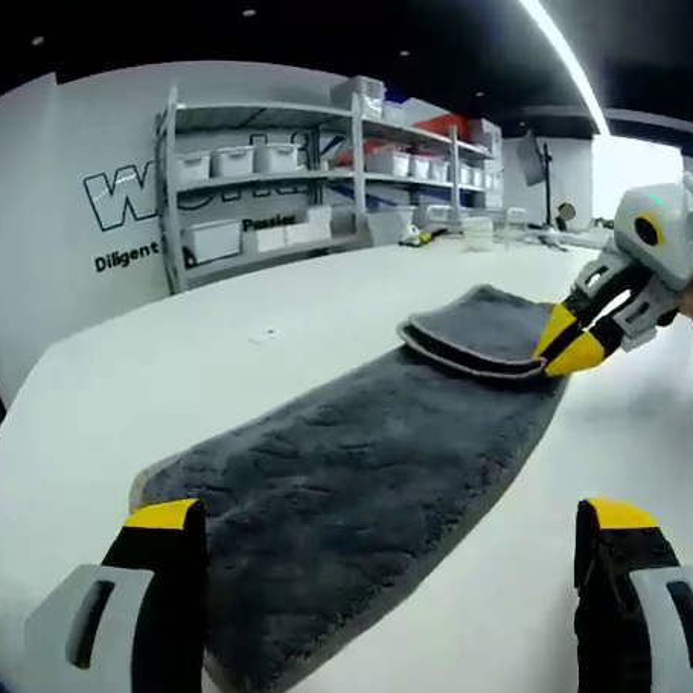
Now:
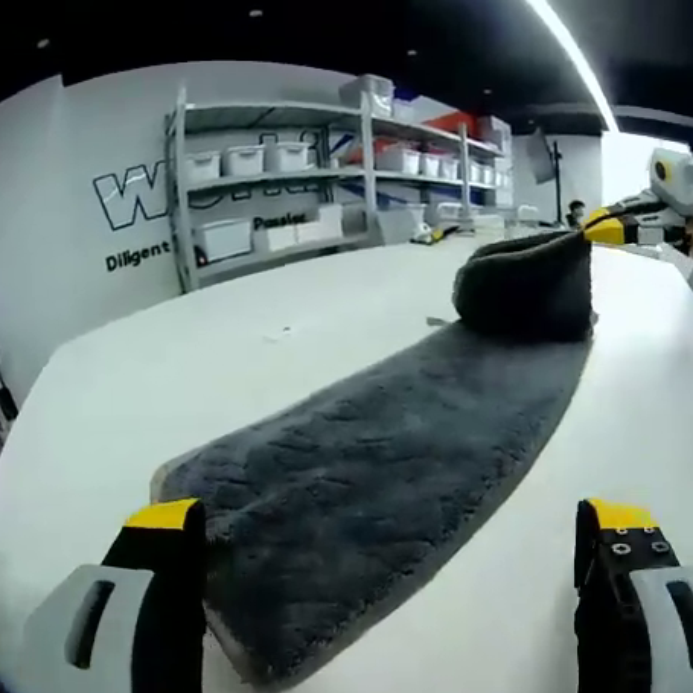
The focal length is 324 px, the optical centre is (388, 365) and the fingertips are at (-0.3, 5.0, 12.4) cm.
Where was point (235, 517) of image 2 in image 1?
[212, 525]
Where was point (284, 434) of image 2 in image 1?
[264, 440]
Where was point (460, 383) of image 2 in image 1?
[444, 386]
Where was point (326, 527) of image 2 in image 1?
[307, 536]
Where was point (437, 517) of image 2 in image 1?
[421, 526]
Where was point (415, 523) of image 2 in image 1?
[396, 532]
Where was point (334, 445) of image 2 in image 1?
[315, 451]
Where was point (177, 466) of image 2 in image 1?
[157, 472]
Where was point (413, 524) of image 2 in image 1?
[395, 534]
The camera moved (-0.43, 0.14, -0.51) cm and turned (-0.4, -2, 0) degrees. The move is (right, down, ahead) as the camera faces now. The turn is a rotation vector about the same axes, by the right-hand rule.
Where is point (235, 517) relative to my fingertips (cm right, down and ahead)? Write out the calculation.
Same point in image 1: (212, 525)
Lens distortion: too large to triangulate
Depth by eye ≈ 14.1 cm
Right of the camera ≈ -8.0 cm
Down from the camera ≈ 7.9 cm
Offset = (right, down, depth) - fingertips = (-8.0, 7.9, 14.1) - (-0.3, 5.0, 12.4) = (-7.7, 2.9, 1.7) cm
Between the fingers? no
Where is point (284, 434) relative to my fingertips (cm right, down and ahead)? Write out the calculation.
Same point in image 1: (264, 440)
Lens distortion: small
Without the rotation = (264, 440) rotated by (0.4, 2, 0) degrees = (277, 437)
Disparity in x = 277 - 284 = -7 px, too small to triangulate
Depth by eye ≈ 20.7 cm
Right of the camera ≈ -7.1 cm
Down from the camera ≈ 4.7 cm
Offset = (right, down, depth) - fingertips = (-7.1, 4.7, 20.7) - (-0.3, 5.0, 12.4) = (-6.8, -0.3, 8.3) cm
Between the fingers? no
